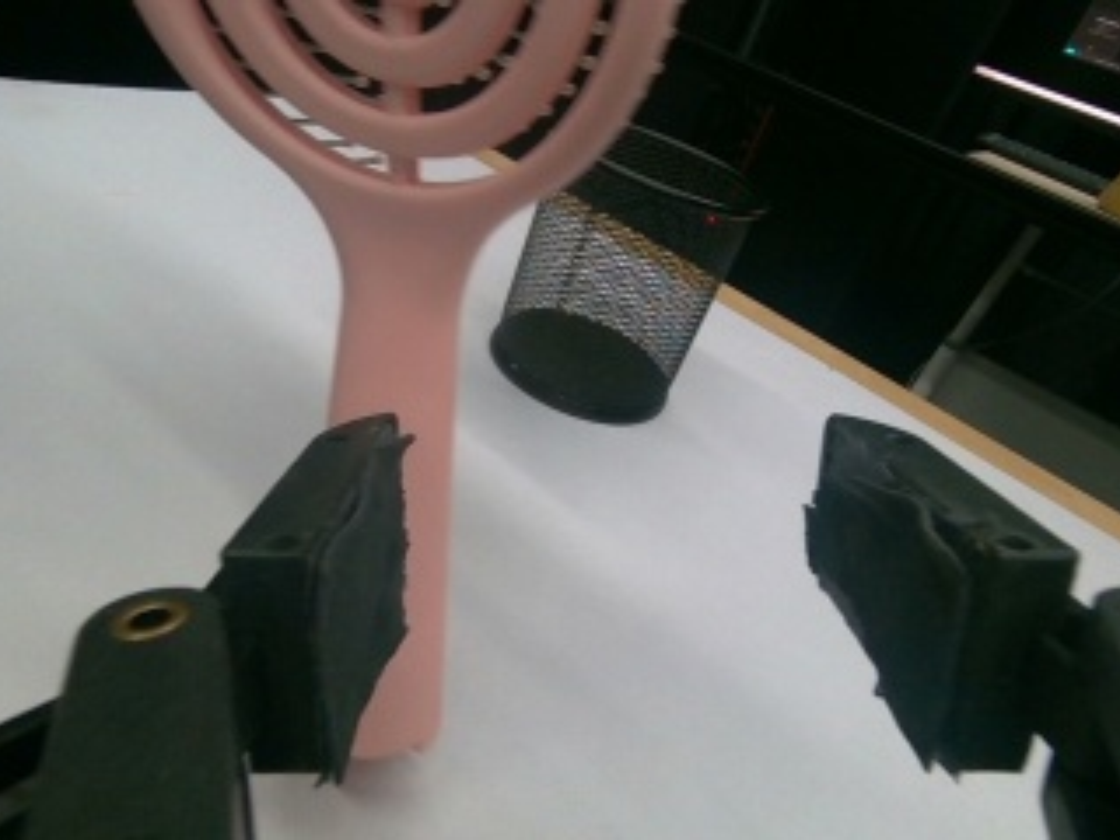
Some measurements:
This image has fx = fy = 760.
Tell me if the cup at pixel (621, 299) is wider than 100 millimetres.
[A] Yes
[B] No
[B] No
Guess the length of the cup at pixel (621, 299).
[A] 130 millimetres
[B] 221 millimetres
[A] 130 millimetres
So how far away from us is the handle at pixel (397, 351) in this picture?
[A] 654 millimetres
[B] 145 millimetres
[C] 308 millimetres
[B] 145 millimetres
